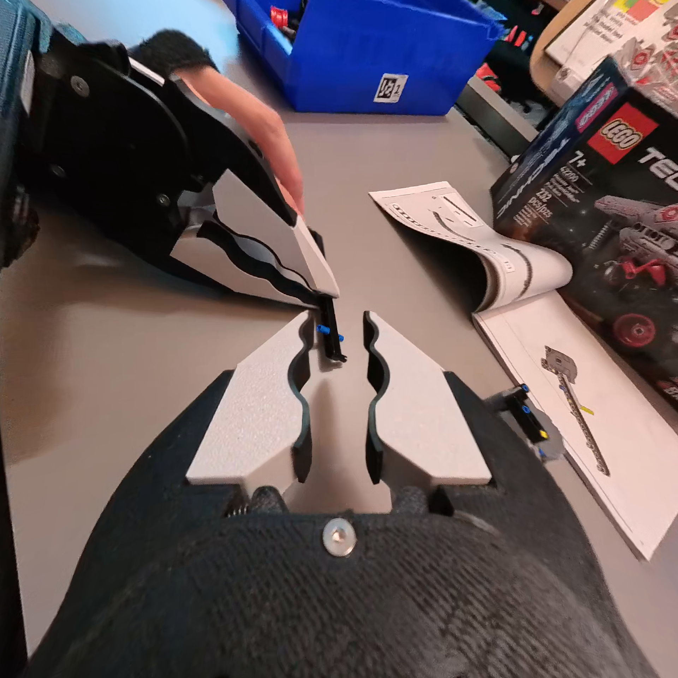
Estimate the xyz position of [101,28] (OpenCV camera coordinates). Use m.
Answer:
(-0.256, -0.335, 0.307)

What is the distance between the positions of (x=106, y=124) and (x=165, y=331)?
0.339ft

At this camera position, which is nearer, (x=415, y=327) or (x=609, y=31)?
(x=415, y=327)

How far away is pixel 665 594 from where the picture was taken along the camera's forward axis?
18.3 centimetres

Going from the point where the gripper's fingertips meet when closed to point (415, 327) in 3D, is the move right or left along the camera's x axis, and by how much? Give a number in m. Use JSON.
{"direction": "right", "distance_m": 0.062}

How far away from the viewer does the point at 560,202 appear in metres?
0.269

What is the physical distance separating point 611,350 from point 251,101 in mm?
373

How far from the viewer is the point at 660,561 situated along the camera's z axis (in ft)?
0.632

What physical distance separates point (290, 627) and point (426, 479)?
3.6cm

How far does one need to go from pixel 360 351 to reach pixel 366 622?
17.0 centimetres

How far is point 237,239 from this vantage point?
0.665 feet

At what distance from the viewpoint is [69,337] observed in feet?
0.525

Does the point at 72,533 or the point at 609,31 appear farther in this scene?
the point at 609,31

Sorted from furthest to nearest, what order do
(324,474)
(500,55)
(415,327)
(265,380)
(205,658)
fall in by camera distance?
(500,55), (415,327), (324,474), (265,380), (205,658)

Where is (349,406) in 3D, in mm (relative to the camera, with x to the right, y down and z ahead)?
(7, 44, 186)

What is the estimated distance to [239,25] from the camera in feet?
1.210

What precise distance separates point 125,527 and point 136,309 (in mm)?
160

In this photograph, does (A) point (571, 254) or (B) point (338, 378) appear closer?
(B) point (338, 378)

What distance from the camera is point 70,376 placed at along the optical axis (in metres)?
0.152

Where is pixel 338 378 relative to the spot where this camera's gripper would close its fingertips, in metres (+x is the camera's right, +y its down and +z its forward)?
(0.000, 0.041, 0.041)

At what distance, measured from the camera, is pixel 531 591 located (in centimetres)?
4.4

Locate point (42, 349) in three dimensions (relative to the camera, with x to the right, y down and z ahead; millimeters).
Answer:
(-160, 6, 154)

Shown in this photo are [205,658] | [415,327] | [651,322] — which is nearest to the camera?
[205,658]

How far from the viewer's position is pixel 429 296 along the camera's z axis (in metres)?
0.252

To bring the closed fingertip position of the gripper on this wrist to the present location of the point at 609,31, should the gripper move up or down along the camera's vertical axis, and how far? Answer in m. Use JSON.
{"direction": "up", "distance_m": 0.316}

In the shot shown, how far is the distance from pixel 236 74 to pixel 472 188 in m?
0.318

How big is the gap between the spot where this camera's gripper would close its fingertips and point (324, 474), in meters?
0.093
